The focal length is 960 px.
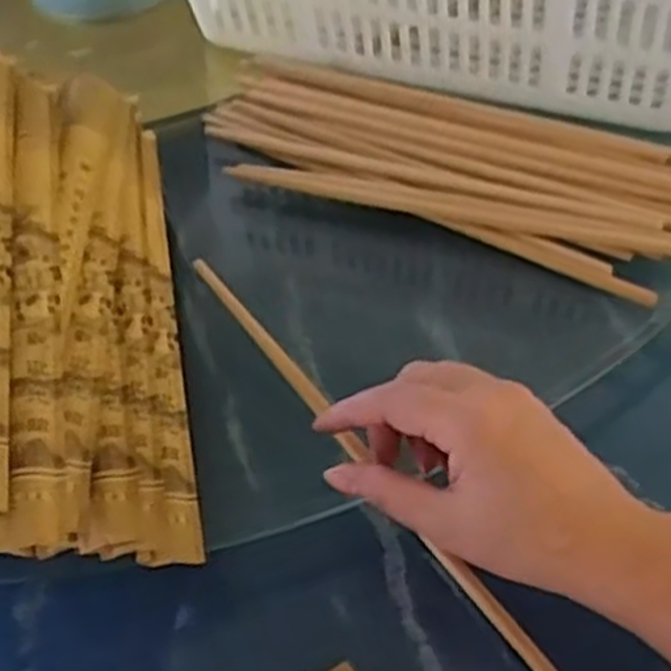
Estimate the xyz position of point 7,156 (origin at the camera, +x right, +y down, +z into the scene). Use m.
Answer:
(-0.159, -0.084, 0.494)

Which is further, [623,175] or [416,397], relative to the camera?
[623,175]

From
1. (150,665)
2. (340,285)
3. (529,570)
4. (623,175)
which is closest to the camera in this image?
(529,570)

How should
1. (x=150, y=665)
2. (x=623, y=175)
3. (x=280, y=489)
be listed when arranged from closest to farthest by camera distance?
1. (x=150, y=665)
2. (x=280, y=489)
3. (x=623, y=175)

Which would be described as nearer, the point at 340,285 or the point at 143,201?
the point at 143,201

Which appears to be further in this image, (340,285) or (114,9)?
(114,9)

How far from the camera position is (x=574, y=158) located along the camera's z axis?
0.536 meters

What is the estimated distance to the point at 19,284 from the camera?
44.7 cm

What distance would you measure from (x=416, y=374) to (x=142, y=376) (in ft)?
0.439

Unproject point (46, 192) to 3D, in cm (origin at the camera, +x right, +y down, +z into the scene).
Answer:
(-14.0, -6.7, 48.9)

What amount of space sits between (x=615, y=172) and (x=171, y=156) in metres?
0.256

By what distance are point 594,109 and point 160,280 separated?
0.276 meters

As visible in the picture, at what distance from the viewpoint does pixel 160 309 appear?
49.0 centimetres

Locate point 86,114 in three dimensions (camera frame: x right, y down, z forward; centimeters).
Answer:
(-13.1, -11.3, 53.5)

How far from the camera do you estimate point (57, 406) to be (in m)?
0.416

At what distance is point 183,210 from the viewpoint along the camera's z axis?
600 millimetres

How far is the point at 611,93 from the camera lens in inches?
22.59

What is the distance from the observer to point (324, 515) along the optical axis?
1.509ft

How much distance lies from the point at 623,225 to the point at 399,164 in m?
0.129

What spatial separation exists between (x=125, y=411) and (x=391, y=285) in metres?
0.213

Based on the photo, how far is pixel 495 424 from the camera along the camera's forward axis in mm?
368

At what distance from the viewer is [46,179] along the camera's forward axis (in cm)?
49.5

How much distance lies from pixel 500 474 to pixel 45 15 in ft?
1.740
